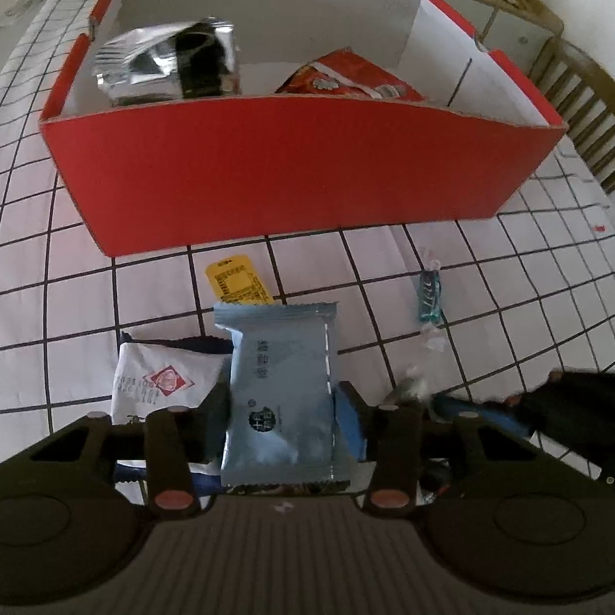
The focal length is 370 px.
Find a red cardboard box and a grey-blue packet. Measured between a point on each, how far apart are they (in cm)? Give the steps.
Red cardboard box: at (181, 172), depth ≈ 14.8 cm
Grey-blue packet: at (279, 434), depth ≈ 14.3 cm
Offset in the image plane ≈ 11.8 cm
Depth offset = 14.8 − 14.3 = 0.5 cm
Total distance = √(offset in the image plane² + depth offset²) = √(11.8² + 0.5²) = 11.8 cm
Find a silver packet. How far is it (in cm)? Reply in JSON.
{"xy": [176, 61], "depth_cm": 9.7}
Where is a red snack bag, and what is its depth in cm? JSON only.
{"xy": [339, 72], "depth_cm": 25.0}
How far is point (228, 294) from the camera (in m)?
0.19
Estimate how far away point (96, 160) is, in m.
0.13
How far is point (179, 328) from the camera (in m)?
0.19
